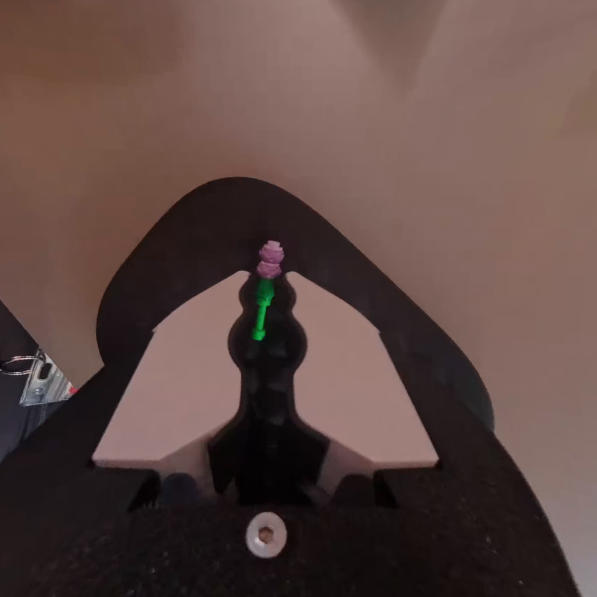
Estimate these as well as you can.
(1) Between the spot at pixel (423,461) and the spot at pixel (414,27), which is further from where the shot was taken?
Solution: The spot at pixel (414,27)
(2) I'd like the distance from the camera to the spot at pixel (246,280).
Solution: 119 millimetres
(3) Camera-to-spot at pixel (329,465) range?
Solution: 70 millimetres
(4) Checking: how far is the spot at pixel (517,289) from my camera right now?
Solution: 164 millimetres
